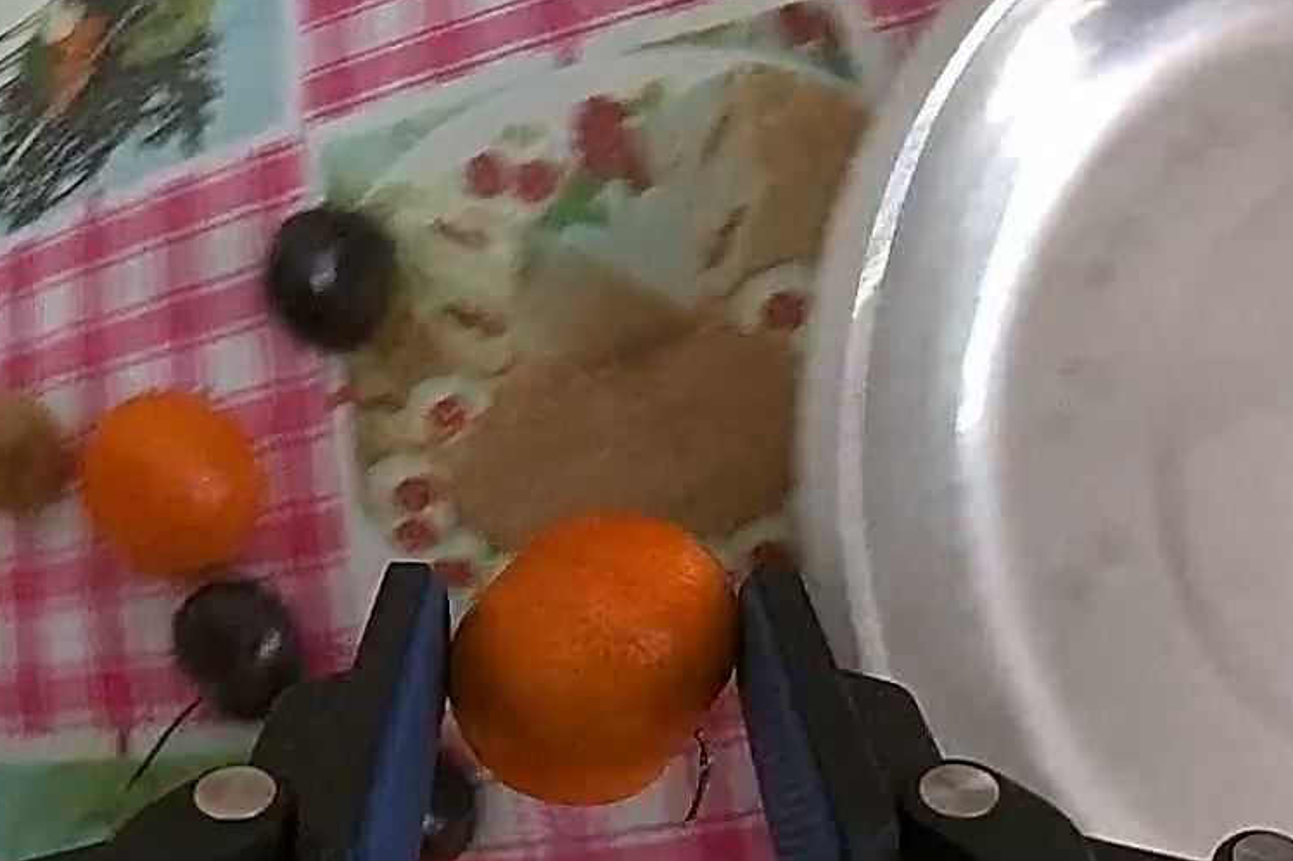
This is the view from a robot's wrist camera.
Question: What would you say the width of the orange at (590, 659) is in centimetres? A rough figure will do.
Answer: 3 cm

